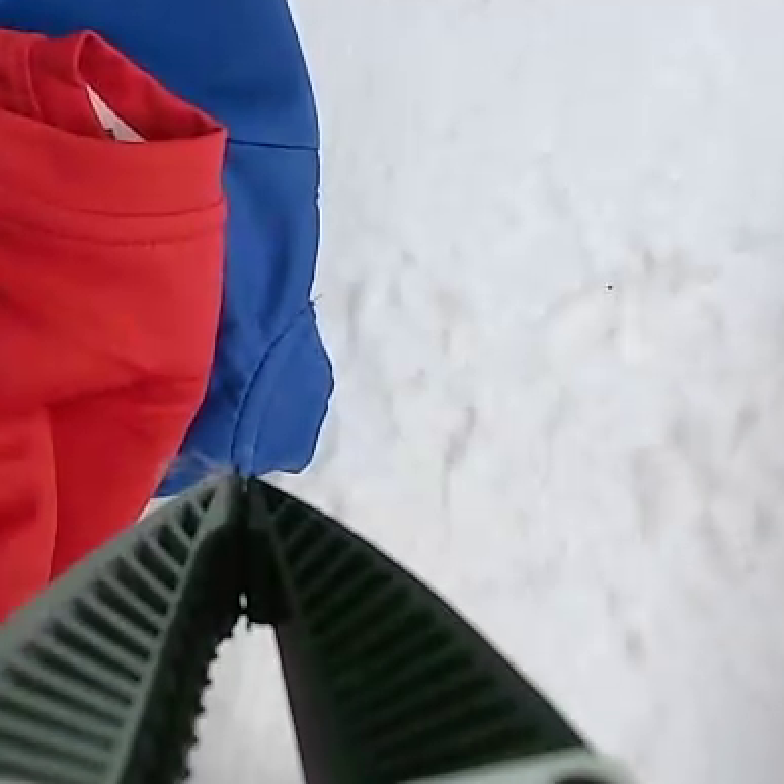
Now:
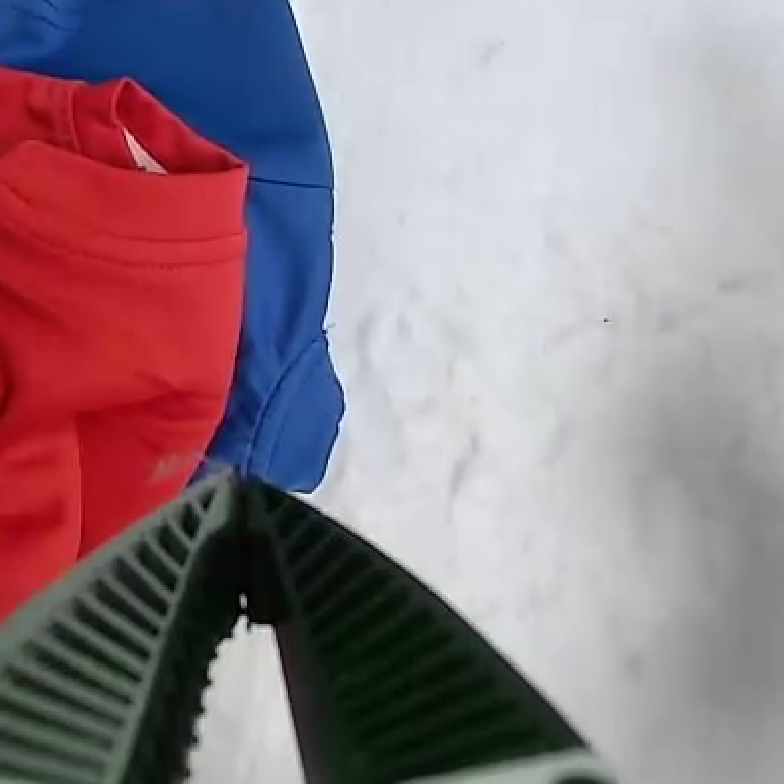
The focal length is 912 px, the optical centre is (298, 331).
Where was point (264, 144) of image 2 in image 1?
[242, 101]
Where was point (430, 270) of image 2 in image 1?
[423, 233]
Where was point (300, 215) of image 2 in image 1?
[283, 179]
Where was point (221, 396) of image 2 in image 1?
[202, 377]
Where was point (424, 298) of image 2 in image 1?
[417, 264]
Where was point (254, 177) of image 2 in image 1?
[232, 139]
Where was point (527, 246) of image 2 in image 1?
[527, 206]
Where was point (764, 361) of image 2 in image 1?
[777, 327]
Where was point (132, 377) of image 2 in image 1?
[105, 363]
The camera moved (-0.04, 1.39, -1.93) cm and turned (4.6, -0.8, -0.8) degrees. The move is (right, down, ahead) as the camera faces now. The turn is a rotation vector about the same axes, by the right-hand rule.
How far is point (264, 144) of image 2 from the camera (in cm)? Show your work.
Same point in image 1: (242, 101)
Lens distortion: small
With the camera's turn undone = (242, 101) rotated by (-4.6, 0.8, 0.8) degrees = (258, 177)
Shift in y = 177 - 144 = 33 px
Pixels from centre = 177 - 331 = -154 px
Depth = (focal length · move down - pixels from centre · move ahead) / shift = (912 · 1.39 - (-154) · (-1.93)) / 33 = (1267.68 - 297.22) / 33 = 970.46 / 33 = 29.4 cm
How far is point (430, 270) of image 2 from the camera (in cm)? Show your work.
Same point in image 1: (423, 233)
Lens distortion: small
With the camera's turn undone = (423, 233) rotated by (-4.6, 0.8, 0.8) degrees = (436, 308)
Shift in y = 308 - 270 = 38 px
Pixels from centre = 308 - 331 = -23 px
Depth = (focal length · move down - pixels from centre · move ahead) / shift = (912 · 1.39 - (-23) · (-1.93)) / 38 = (1267.68 - 44.39) / 38 = 1223.29 / 38 = 32.2 cm
